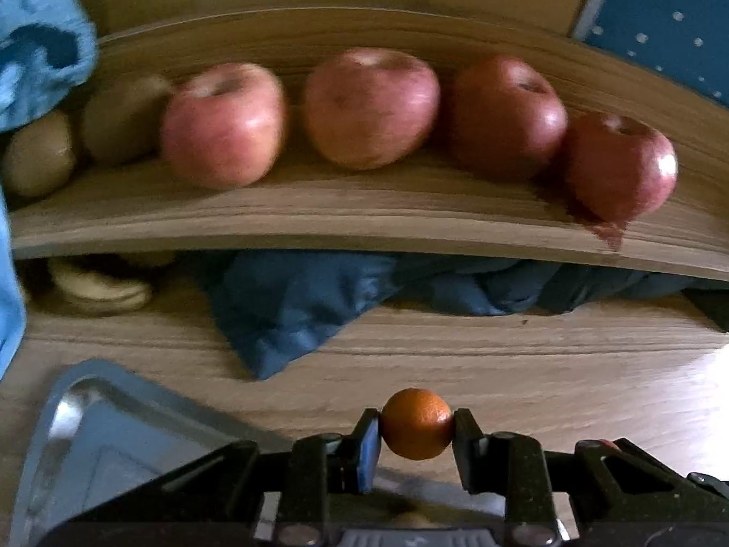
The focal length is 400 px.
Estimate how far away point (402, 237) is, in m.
0.18
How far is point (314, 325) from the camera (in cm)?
20.9
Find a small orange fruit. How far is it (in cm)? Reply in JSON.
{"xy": [416, 424], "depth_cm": 13.8}
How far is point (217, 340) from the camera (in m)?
0.21
